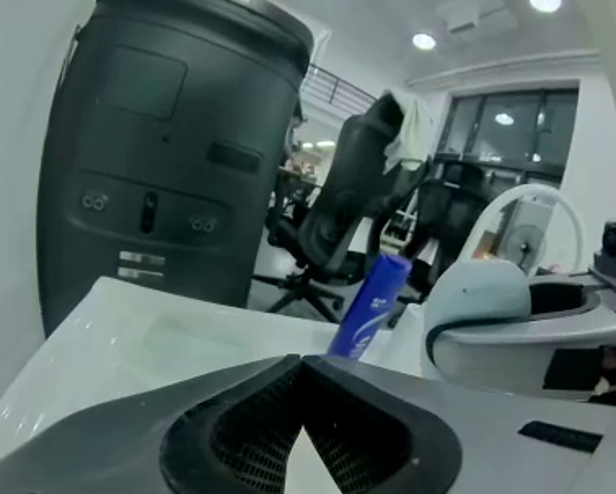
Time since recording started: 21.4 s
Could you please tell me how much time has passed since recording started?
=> 21.4 seconds
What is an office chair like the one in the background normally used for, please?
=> Sitting at a desk
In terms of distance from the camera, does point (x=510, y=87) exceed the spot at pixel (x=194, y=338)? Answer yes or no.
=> Yes
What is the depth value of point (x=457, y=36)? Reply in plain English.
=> Measured from the camera, point (x=457, y=36) is 381 centimetres away.
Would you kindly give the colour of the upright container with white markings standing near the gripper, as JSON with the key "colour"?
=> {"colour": "blue"}
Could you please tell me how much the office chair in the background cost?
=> I'm sorry, but the chair's price can't be determined from this photo.
